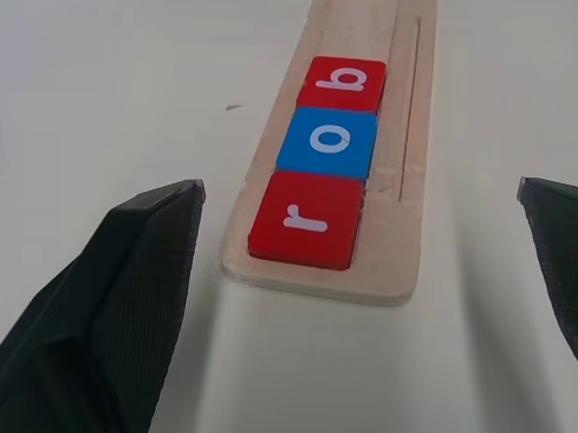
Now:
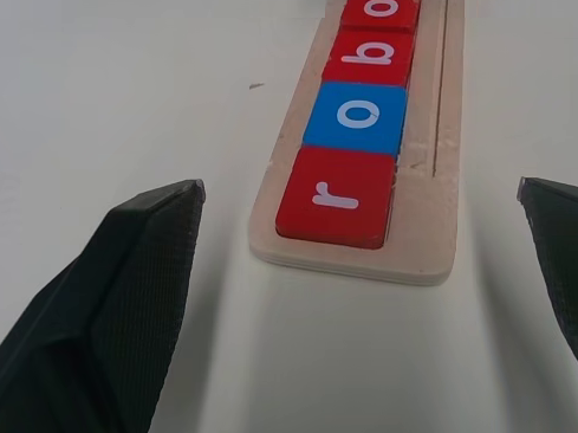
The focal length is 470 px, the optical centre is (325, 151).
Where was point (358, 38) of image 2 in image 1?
[333, 63]
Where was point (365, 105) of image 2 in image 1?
[337, 130]
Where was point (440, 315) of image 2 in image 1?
[405, 330]
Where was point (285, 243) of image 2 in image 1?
[256, 263]
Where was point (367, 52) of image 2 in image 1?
[340, 78]
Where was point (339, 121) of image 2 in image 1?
[312, 145]
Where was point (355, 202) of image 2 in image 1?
[324, 225]
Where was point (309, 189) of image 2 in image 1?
[280, 212]
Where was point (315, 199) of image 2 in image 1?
[285, 221]
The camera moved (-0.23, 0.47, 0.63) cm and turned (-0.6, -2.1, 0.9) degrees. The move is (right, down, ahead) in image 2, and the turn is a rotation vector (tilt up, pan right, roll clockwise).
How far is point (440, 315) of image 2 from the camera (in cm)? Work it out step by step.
In image 1: (405, 330)
Lens distortion: small
Without the rotation = (405, 330) rotated by (0.6, 2.1, -0.9) degrees = (425, 324)
Shift in x = 425 - 440 = -15 px
Pixels from centre = 425 - 325 = 100 px
Depth = (focal length * move right - pixels from centre * move ahead) / shift = (470 * (-0.23) - 100 * 0.63) / (-15) = (-108.1 - 63) / (-15) = -171.1 / (-15) = 11.4 cm
